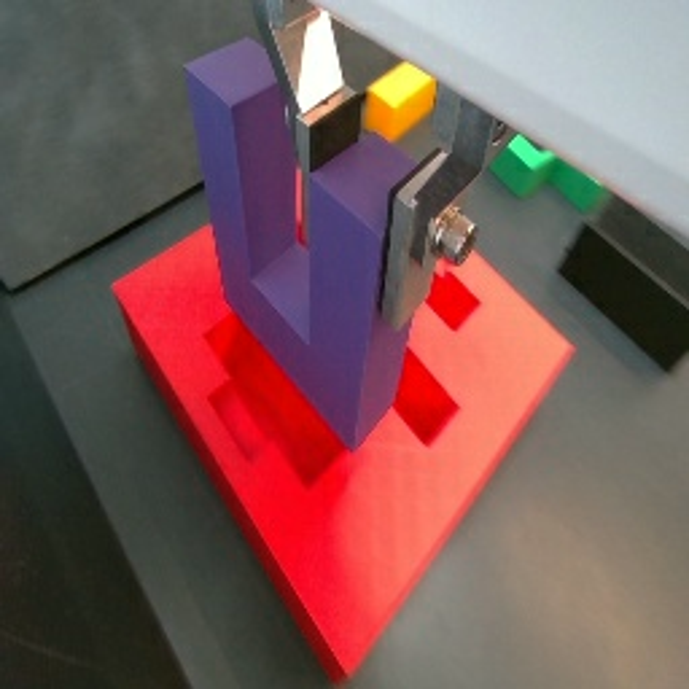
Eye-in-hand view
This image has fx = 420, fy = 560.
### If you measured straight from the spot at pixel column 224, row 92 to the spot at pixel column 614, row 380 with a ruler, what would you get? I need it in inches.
Close to 14.3 inches.

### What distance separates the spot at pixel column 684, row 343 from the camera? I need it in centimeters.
About 35.6 centimeters from the camera.

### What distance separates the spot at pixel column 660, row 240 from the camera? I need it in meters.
0.409 meters, roughly.

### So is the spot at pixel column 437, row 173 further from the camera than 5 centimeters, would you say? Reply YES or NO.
YES

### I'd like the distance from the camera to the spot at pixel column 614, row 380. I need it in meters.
Approximately 0.363 meters.

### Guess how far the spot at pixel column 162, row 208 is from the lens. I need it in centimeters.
That's 39.2 centimeters.

